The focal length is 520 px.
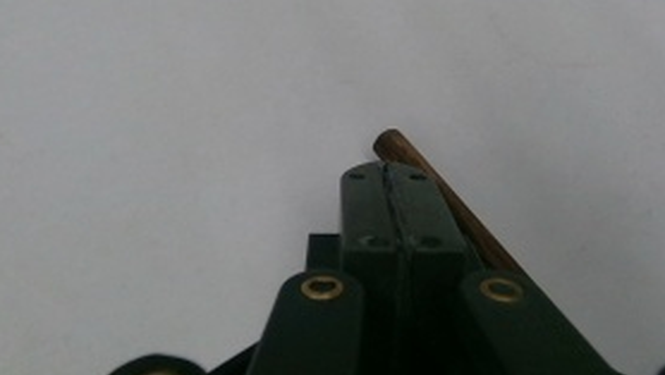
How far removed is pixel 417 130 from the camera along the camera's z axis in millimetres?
121

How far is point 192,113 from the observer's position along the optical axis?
0.419 feet

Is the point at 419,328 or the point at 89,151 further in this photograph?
the point at 89,151

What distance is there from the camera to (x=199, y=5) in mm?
140

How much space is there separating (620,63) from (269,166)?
8.7cm

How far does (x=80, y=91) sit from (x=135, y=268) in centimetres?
5.2

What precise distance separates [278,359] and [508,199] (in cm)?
8.2

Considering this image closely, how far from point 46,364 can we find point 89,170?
0.143ft

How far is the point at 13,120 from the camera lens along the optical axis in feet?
0.431

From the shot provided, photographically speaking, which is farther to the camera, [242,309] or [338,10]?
[338,10]

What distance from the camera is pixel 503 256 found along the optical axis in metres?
0.106

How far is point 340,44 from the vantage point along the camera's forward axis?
0.132 meters

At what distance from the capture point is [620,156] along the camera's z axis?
11.5cm

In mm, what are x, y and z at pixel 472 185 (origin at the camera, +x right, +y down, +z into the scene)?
(31, -1, 115)

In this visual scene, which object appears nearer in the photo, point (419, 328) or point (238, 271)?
point (419, 328)

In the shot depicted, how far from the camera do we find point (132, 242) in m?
0.117

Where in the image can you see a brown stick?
(460, 211)

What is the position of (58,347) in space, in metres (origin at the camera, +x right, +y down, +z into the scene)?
(-0.057, 0.033, 0.109)
